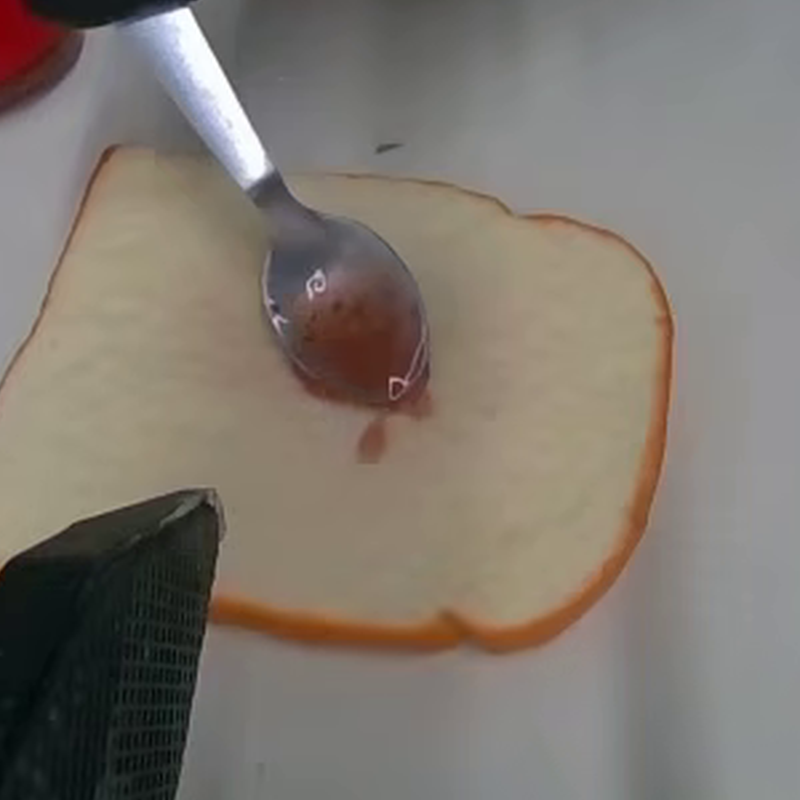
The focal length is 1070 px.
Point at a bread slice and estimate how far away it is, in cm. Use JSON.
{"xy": [500, 513], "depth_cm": 20.2}
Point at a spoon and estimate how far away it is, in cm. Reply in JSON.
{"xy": [345, 308], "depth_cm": 21.6}
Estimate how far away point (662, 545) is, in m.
0.210
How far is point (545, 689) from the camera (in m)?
0.197
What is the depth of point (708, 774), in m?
0.188
